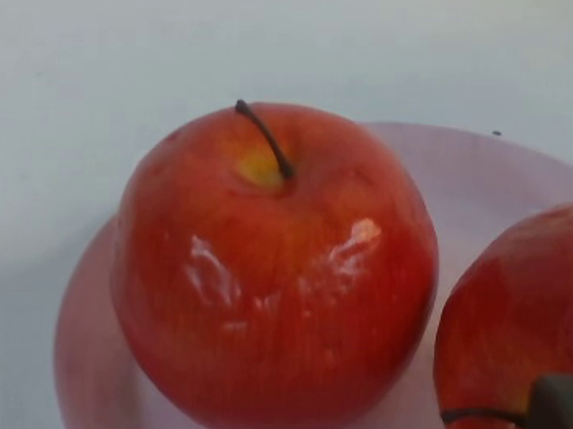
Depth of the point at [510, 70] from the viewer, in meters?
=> Around 0.389 meters.
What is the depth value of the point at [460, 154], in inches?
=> It's about 12.7 inches away.
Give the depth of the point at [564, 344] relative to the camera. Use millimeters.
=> About 188 millimeters.
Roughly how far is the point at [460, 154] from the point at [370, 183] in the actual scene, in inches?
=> Best guess: 4.2 inches.
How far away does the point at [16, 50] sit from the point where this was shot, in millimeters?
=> Its depth is about 381 millimeters.
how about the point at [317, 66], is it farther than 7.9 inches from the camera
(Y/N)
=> Y
